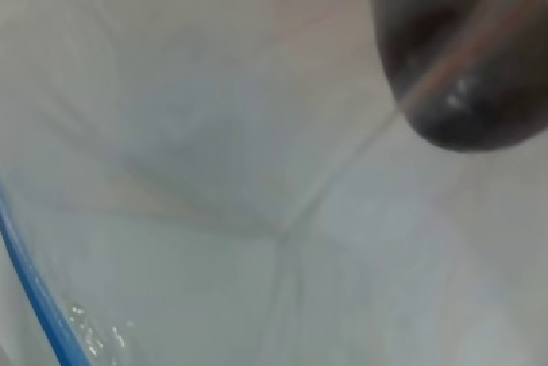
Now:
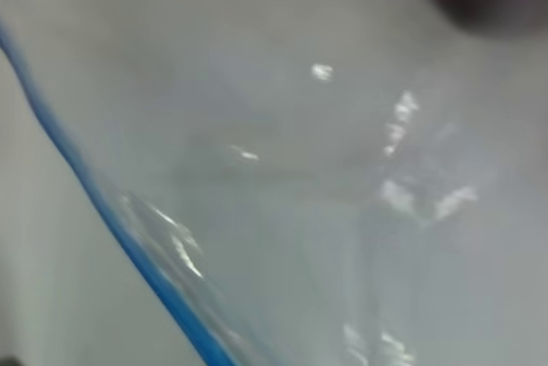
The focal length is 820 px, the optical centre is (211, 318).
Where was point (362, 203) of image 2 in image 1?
[394, 325]
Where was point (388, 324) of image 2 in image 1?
out of view
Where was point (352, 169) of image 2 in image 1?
[385, 295]
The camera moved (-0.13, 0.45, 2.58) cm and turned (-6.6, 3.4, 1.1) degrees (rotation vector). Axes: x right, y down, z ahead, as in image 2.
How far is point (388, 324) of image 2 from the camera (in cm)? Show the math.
Same point in image 1: out of view, so can't triangulate
Depth by eye ≈ 25.2 cm
